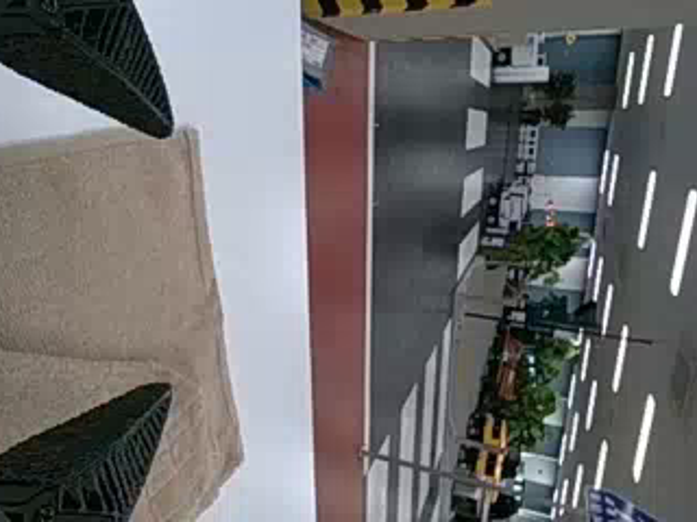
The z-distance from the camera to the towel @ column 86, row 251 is 0.30 m.
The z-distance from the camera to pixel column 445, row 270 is 5.97 m.
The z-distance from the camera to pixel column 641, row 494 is 5.96 m.
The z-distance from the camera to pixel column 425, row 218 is 4.72 m.
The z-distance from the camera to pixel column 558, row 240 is 9.00 m.
